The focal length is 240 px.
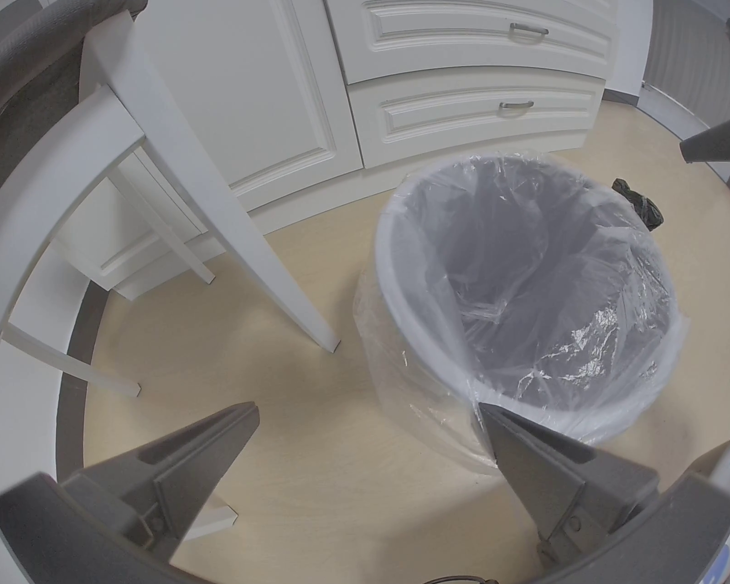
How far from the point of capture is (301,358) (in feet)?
1.218

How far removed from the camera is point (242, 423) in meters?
0.079

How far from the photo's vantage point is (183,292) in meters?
0.515

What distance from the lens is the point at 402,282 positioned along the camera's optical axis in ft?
0.446

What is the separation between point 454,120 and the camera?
1.419 feet

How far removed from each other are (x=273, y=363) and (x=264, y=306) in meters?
0.122

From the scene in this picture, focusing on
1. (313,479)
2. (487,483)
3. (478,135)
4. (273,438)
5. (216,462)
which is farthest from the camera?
(478,135)

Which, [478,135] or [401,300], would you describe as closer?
[401,300]

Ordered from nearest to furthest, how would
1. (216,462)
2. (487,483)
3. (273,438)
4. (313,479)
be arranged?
(216,462) → (487,483) → (313,479) → (273,438)

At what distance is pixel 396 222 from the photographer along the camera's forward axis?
158mm

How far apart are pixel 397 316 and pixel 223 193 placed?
0.136 metres

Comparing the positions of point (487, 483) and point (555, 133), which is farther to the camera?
point (555, 133)

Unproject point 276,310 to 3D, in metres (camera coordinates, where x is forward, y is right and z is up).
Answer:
(0.431, -0.167, -0.034)

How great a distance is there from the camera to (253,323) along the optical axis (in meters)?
0.425

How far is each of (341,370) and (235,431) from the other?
0.936ft

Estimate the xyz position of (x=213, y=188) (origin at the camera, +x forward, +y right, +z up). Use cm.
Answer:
(12.8, -9.7, 6.7)

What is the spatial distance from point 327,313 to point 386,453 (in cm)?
24.1

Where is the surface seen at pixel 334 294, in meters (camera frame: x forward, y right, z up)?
(0.427, -0.055, -0.004)

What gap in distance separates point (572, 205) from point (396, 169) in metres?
0.420

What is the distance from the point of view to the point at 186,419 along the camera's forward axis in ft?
1.118

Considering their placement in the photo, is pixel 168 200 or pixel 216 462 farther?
pixel 168 200

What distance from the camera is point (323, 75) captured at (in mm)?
306

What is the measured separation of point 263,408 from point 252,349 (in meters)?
0.110
